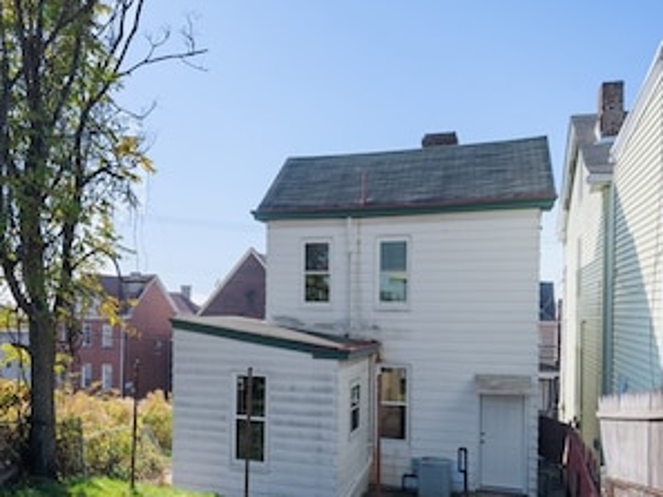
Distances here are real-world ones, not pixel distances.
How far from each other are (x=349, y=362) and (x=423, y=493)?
310cm

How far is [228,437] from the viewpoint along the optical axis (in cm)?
1069

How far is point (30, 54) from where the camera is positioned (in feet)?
30.8

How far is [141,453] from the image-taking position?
43.7 feet

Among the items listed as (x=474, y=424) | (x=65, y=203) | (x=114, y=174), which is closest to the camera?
(x=65, y=203)

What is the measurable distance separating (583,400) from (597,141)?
638cm

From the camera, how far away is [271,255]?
14.2 metres

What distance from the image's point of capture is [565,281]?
68.6ft

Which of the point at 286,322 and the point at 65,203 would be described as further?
the point at 286,322

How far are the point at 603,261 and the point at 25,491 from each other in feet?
38.6

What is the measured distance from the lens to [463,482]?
41.0 ft

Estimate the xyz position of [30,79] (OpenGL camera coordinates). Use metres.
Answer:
(-4.61, 2.58, -9.33)

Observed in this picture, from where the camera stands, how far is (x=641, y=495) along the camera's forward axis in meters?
6.44

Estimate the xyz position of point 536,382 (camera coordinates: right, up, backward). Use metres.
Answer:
(3.80, -2.61, -12.66)

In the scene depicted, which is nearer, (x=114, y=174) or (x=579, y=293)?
(x=114, y=174)

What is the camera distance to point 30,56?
30.8 feet

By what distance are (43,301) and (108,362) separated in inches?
1072

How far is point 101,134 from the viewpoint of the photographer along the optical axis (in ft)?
33.9

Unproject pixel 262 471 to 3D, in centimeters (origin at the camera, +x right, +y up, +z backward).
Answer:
(-120, -383, -1045)

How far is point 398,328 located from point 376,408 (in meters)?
1.71

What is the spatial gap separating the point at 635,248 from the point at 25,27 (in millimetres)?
10278

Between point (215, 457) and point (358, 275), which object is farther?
point (358, 275)

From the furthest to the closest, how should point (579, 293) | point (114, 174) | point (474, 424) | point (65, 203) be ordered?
point (579, 293)
point (474, 424)
point (114, 174)
point (65, 203)
